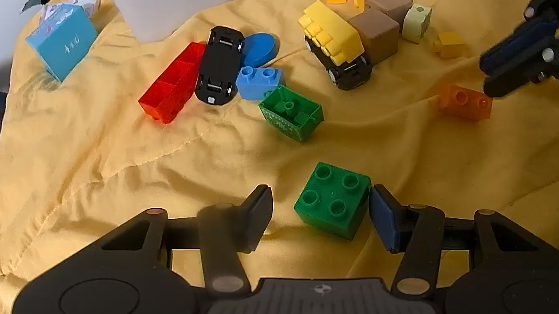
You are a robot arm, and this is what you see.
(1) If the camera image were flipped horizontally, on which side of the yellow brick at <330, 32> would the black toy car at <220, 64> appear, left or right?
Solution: right
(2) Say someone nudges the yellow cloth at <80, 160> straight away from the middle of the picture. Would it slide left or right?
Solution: left
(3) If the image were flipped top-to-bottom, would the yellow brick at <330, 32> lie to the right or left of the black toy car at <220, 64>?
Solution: right
